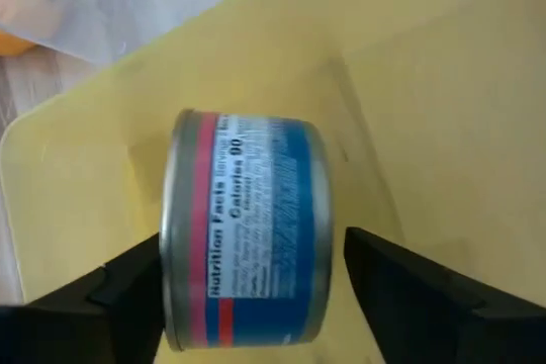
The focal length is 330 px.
how much to move the arm left or right and up or down so it lines up with the can
[mm] No need to be exact.
Left: 7 mm / up: 16 mm
